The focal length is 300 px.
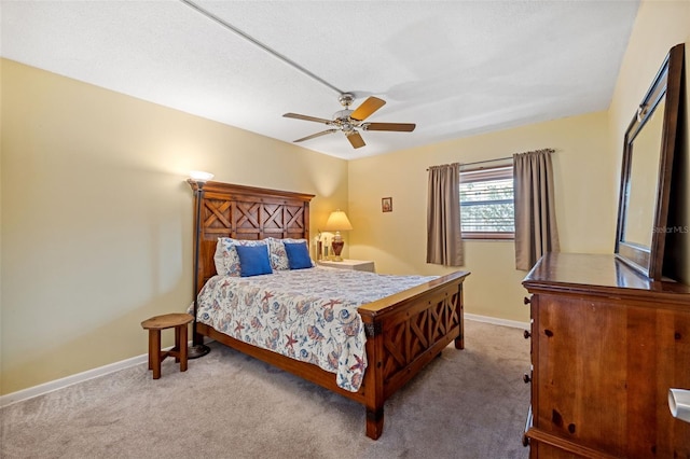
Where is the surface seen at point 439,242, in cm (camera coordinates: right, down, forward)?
(143, 20, 453)

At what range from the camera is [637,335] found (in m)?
1.03

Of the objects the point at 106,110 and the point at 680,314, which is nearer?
the point at 680,314

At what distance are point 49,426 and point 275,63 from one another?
10.2ft

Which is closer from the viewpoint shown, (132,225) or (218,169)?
(132,225)

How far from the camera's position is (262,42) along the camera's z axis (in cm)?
220

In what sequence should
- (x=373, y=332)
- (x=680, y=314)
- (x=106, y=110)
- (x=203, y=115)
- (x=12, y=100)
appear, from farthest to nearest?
(x=203, y=115) → (x=106, y=110) → (x=12, y=100) → (x=373, y=332) → (x=680, y=314)

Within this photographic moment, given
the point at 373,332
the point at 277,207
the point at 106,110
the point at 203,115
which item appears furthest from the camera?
the point at 277,207

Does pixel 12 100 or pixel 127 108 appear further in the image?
pixel 127 108

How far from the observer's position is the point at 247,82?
2.77 meters

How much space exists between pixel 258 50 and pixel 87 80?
1757 mm

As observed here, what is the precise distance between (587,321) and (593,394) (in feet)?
0.90

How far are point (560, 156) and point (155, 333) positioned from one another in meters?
4.87

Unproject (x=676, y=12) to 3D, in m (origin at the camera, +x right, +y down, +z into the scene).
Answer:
(1.47, -0.96, 1.33)

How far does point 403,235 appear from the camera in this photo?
5.06 meters

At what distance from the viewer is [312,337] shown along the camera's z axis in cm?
223

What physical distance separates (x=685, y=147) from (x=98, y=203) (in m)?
4.05

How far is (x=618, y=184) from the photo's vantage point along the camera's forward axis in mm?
2846

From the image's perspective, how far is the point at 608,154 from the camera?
339 cm

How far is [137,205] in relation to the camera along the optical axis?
10.1ft

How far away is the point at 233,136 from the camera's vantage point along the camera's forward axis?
395 centimetres

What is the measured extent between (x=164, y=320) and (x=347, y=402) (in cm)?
189

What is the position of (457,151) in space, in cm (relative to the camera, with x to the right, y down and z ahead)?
(169, -118, 449)
